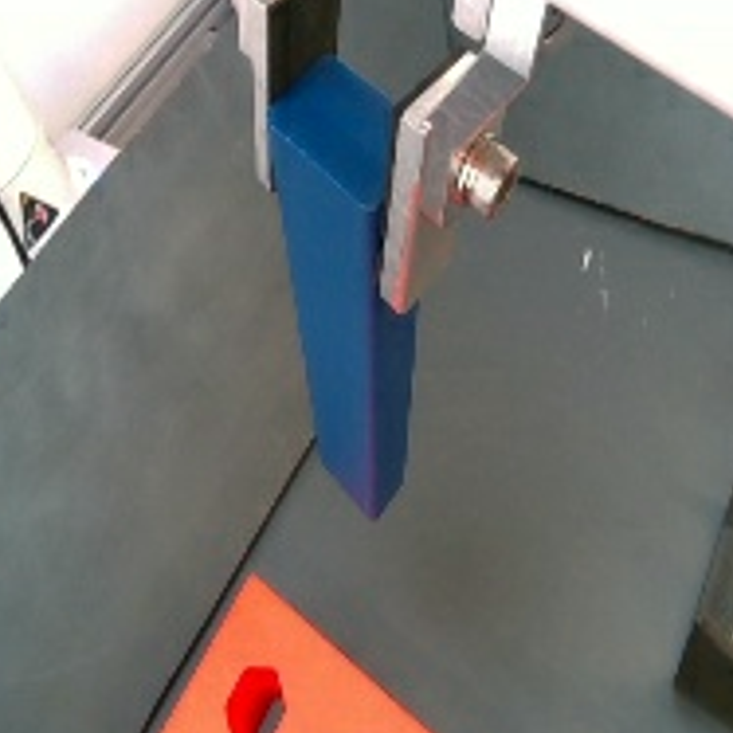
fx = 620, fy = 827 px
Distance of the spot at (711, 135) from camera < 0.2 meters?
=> no
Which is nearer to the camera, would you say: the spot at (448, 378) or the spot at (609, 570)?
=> the spot at (609, 570)
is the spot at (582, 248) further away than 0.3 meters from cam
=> yes
